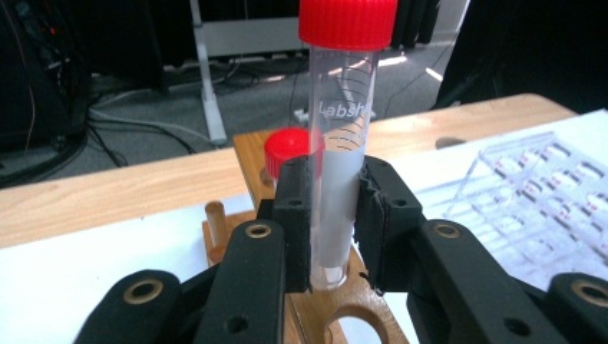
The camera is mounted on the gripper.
The distance from the camera to the spot at 304,95 comes out to 1727 millimeters.
From where the picture was taken, the spot at 537,181 is about 206 millimeters away.
The z-distance from the camera to the spot at 412,158 is 332 millimeters.
From the camera's viewpoint, the farther of the spot at 58,103 and the spot at 448,76 is the spot at 448,76.
Of the spot at 85,113 and the spot at 319,80, nearest the camera position is the spot at 319,80.
